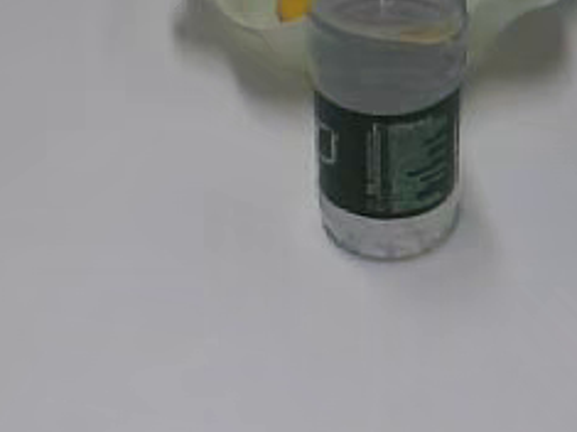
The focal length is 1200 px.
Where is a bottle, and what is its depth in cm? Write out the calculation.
Pixel: (386, 23)
Edges: (310, 38), (465, 38)
Apparent span = 465 − 310 = 155 px
True span ≈ 5.6 cm
Depth = focal length × true span ÷ apparent span = 1200 × 5.6 ÷ 155 = 43.4 cm
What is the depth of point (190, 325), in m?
0.480
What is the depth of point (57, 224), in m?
0.519
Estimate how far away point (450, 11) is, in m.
0.429
